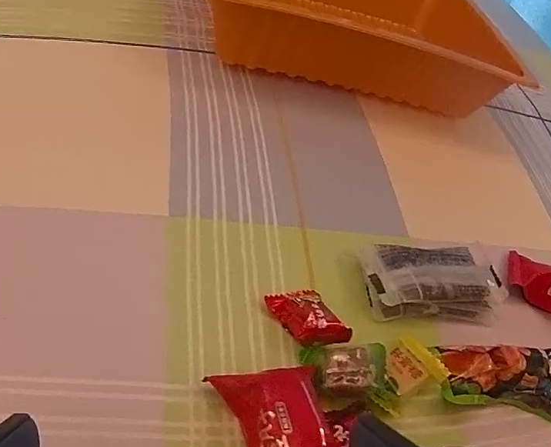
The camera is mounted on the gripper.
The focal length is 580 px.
[request] What distance separates pixel (x=203, y=201) from the camera (metres)?
[reply] 0.317 m
[request] What is the distance between the camera and the long green-edged pouch at (x=527, y=385) (metres)?
[reply] 0.272 m
[request] How far does pixel (x=265, y=175) sit from the orange tray at (x=365, y=51) (metres)?
[reply] 0.124 m
[request] What's the depth of the orange tray at (x=365, y=51) in this frame (metres)?
[reply] 0.390 m
[request] Check whether the distance from the camera to the red pillow packet at (x=550, y=285) exceeds 0.2 m. Yes or no?
[reply] yes
